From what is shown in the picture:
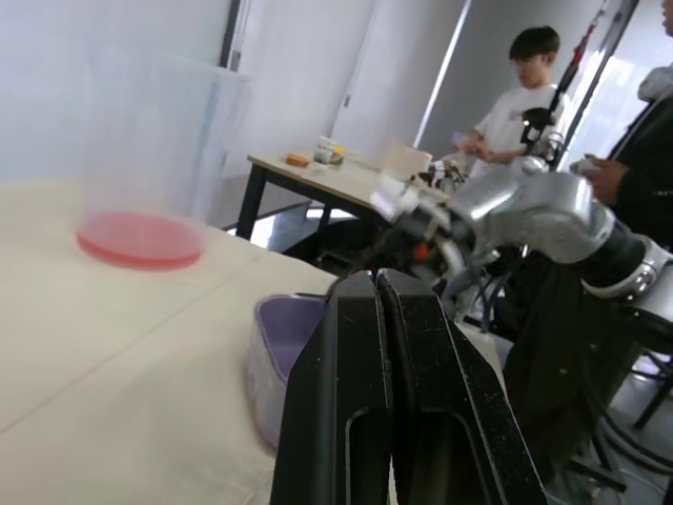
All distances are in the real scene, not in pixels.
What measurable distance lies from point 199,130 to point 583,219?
420mm

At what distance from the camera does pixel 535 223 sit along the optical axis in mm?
337

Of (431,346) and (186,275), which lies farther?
(186,275)

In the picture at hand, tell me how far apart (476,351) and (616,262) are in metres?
0.355

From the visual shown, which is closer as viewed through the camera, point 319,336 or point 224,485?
point 319,336

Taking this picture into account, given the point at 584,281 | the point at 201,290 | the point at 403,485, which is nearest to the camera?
the point at 403,485

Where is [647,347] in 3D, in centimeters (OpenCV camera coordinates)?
(27.0, 8.1, 36.5)

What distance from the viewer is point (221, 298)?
0.526 metres

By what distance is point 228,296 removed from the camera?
53.7cm

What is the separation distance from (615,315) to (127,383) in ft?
1.417

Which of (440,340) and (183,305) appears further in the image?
(183,305)

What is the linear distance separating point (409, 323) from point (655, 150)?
1.055 meters

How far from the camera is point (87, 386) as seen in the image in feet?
1.087

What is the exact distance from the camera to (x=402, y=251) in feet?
0.971

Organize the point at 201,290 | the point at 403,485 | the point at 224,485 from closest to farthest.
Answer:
the point at 403,485, the point at 224,485, the point at 201,290

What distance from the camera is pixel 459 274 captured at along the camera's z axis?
29.1 centimetres

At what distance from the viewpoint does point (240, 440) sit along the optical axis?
32.8 centimetres

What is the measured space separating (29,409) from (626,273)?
480mm

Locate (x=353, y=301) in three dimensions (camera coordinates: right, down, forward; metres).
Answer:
(0.002, 0.008, 0.074)

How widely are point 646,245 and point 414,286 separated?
0.374 metres

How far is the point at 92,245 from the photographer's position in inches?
20.52

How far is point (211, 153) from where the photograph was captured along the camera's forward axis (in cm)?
53.7

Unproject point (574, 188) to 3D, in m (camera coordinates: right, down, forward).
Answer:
(0.189, -0.054, 0.335)
